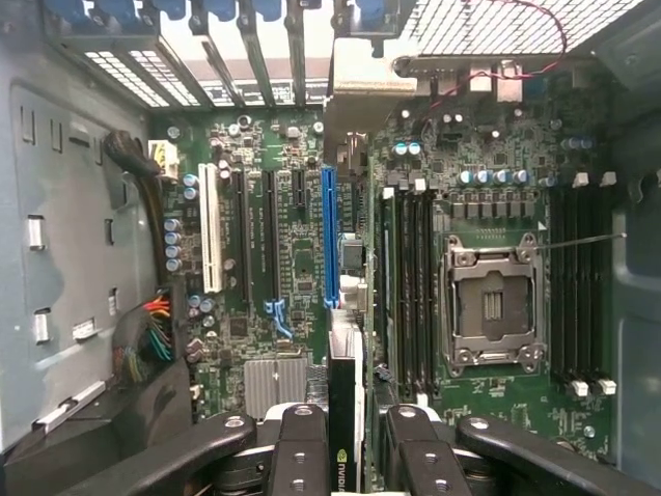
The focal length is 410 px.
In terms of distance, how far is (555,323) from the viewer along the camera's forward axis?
0.972 ft

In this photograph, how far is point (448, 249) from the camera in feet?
0.953

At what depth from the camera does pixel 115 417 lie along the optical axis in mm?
175

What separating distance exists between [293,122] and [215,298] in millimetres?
133

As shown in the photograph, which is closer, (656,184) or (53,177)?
(53,177)

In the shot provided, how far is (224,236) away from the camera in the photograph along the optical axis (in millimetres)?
283

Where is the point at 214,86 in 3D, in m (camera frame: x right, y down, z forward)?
(-0.068, -0.095, 0.240)

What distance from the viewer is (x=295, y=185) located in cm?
28.3

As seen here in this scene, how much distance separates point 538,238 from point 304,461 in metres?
0.268

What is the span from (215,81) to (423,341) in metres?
0.217

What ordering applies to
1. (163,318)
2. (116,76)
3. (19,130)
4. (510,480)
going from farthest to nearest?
(163,318)
(116,76)
(19,130)
(510,480)

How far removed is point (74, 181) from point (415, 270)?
211mm

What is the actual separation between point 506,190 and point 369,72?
0.693 ft

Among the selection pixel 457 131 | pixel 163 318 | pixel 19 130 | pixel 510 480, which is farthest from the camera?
pixel 457 131

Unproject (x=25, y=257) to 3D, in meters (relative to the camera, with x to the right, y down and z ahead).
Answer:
(-0.118, 0.004, 0.156)

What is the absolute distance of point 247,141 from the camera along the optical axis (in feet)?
0.924

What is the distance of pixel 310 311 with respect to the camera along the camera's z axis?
0.946 feet

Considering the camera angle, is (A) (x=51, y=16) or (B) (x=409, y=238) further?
(B) (x=409, y=238)

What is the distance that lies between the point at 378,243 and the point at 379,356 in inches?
3.14

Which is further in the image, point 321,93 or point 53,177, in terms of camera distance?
point 321,93

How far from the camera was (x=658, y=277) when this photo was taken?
10.34 inches

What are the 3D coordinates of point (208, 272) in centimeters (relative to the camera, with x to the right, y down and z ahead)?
(-8.2, 1.6, 27.2)

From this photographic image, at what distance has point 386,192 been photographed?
10.65 inches
